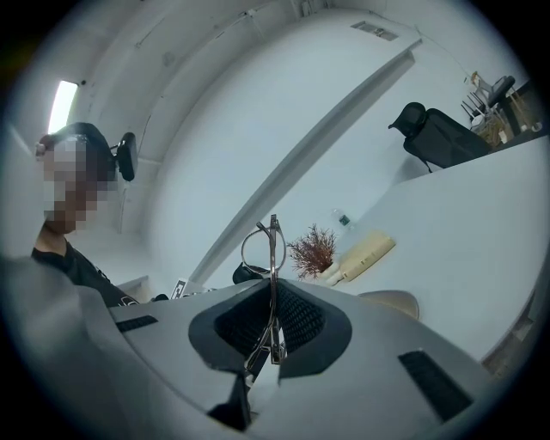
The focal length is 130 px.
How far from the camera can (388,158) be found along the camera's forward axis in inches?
30.45

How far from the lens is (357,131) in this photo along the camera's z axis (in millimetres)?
834

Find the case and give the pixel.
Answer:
(391, 301)

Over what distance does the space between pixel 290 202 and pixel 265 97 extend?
978 millimetres

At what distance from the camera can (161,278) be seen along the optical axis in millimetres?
1820

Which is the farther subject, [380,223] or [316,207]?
[316,207]

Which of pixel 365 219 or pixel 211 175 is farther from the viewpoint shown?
pixel 211 175

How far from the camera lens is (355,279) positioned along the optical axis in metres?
0.412

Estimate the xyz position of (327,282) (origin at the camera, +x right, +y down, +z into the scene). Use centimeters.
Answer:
(22.7, 27.8, 50.7)

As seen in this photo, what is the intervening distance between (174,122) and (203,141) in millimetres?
672

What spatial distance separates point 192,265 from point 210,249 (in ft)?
1.353

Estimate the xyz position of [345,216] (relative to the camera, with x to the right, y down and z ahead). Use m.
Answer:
(0.522, -0.013, 0.908)

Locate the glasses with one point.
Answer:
[273,250]

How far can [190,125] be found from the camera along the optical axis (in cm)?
124.2

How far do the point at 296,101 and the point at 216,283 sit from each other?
6.824 ft

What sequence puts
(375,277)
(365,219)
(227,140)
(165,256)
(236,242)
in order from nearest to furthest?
(375,277) < (365,219) < (227,140) < (236,242) < (165,256)

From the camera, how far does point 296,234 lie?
3.521 feet

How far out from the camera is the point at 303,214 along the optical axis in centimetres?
104.0

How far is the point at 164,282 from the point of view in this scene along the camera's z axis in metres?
1.780
